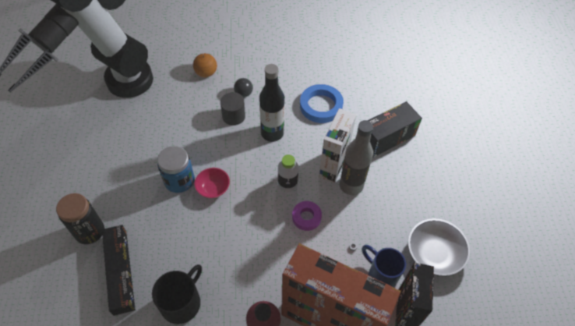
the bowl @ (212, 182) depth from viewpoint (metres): 1.2
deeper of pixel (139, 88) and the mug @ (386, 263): pixel (139, 88)
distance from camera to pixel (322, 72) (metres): 1.4
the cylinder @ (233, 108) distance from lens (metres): 1.3
